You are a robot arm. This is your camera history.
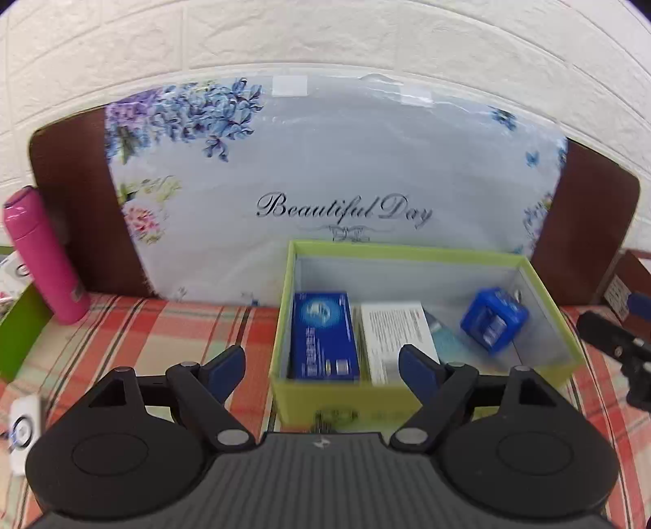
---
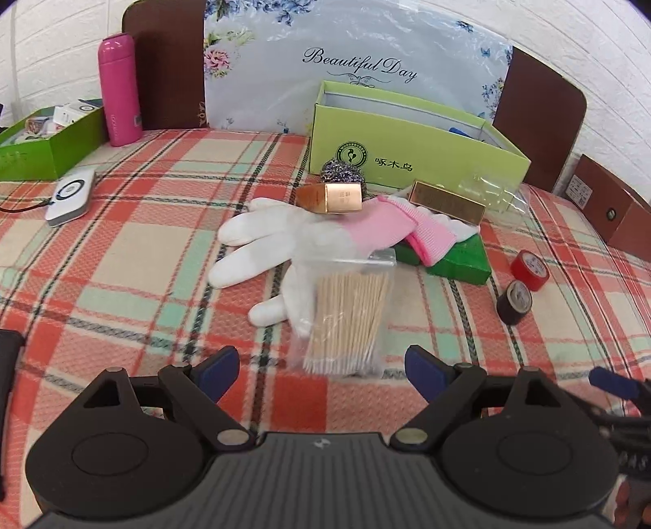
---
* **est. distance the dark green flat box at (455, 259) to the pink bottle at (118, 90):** 52.3 cm.
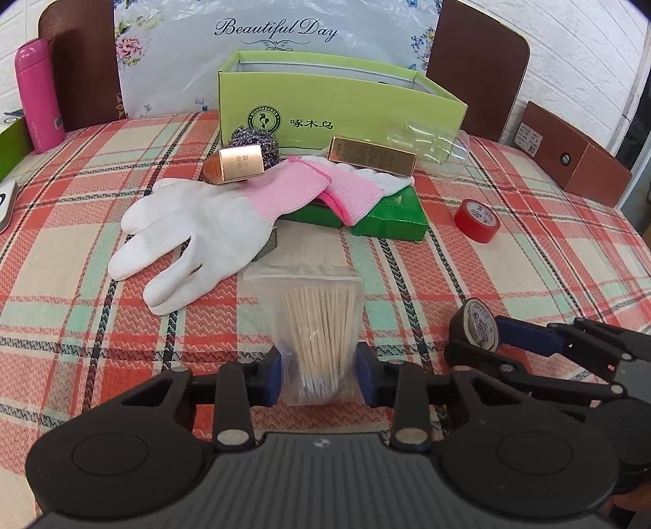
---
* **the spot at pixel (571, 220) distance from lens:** 34.9 cm.
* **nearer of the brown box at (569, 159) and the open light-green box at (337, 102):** The open light-green box.
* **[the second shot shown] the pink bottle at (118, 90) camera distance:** 32.6 cm.
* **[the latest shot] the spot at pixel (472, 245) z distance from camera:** 25.8 cm.
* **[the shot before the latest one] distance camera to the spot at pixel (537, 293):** 26.8 cm.
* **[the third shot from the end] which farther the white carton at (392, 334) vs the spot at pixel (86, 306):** The spot at pixel (86, 306).
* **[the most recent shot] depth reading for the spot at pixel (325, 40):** 34.0 cm.
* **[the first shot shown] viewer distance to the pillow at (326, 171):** 26.1 cm.
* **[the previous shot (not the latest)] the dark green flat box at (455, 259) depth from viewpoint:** 25.1 cm.
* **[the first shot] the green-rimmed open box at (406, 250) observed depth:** 30.7 cm.
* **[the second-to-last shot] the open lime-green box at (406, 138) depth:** 30.3 cm.
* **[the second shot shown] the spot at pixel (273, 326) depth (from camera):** 20.7 cm.
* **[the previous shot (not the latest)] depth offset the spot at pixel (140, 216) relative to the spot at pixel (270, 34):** -7.2 cm.
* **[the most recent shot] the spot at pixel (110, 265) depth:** 17.2 cm.
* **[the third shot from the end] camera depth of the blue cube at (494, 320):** 28.0 cm.
